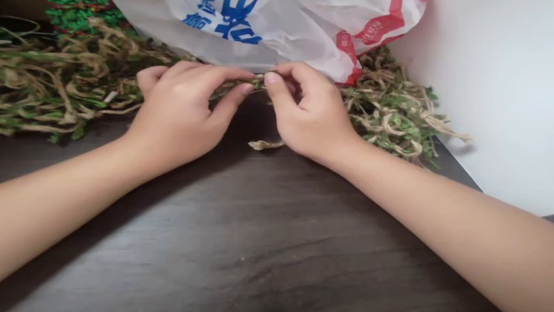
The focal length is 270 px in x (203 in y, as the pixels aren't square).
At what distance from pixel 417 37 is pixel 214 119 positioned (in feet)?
0.912

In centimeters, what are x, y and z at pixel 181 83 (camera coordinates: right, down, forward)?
(-7.2, -7.3, 20.0)

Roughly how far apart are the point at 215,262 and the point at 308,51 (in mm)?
264

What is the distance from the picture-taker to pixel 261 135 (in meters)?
0.277

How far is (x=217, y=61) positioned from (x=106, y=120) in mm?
138

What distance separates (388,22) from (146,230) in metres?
0.317

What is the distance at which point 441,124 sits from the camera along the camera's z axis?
0.244 m

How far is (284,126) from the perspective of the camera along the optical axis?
0.231 metres

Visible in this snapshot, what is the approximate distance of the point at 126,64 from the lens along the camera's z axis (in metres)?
0.296

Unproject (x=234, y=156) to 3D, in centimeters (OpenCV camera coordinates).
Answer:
(-4.0, -0.2, 27.2)

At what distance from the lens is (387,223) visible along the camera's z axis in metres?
0.246

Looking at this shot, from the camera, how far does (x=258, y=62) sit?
289 mm

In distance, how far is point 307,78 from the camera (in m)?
0.221

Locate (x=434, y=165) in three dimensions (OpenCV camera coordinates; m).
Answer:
(0.170, 0.013, 0.280)

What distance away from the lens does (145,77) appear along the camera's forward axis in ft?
0.777

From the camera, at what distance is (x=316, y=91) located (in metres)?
0.219
